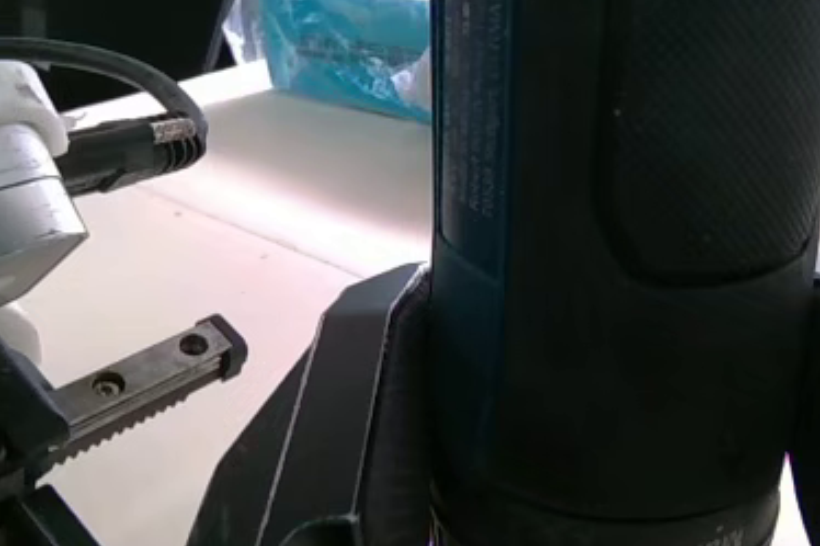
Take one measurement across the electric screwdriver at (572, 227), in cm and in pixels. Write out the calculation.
Physical size ≈ 3.3 cm
Opposite edges: (435, 226), (817, 229)
Apparent size = √((817 - 435)² + (229 - 226)²) = 382 px
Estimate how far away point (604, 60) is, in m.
0.06
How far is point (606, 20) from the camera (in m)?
0.06
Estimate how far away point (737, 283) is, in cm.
7.0
